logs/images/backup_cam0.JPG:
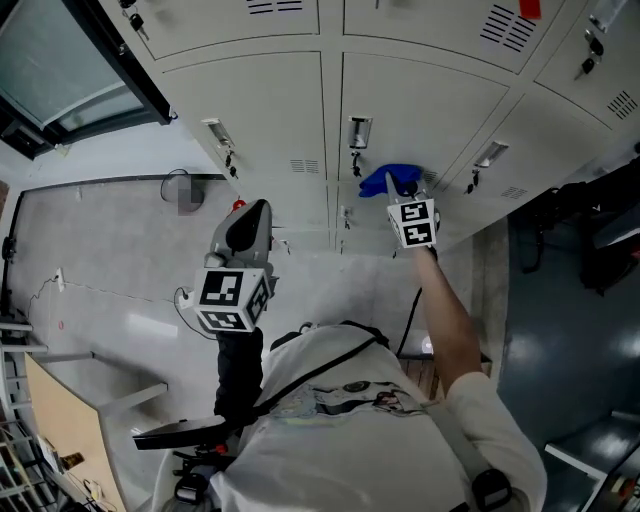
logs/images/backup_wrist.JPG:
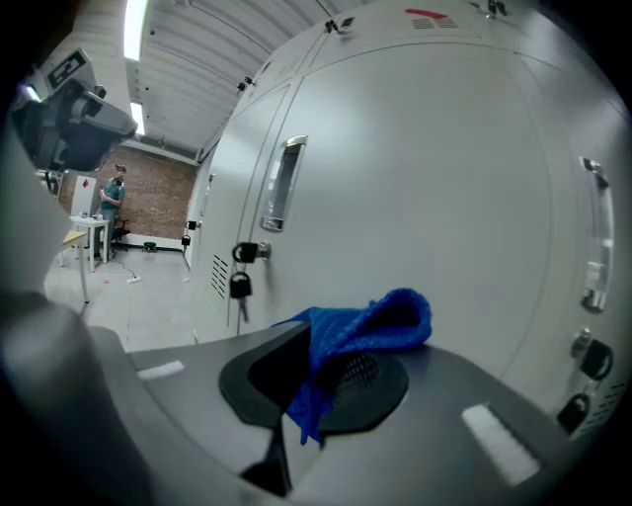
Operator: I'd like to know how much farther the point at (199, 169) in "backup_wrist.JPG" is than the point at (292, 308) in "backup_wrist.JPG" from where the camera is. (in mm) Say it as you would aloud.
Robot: Three thousand seventy-three millimetres.
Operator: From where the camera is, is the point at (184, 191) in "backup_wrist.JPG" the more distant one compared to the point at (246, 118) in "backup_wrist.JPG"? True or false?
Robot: True.
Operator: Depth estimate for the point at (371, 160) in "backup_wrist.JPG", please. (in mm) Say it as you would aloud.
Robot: Ninety-seven millimetres.
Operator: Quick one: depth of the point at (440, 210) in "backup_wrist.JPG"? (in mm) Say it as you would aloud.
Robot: Seventy-two millimetres.
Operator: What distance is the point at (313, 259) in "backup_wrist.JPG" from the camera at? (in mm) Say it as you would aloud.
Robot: One hundred nineteen millimetres.
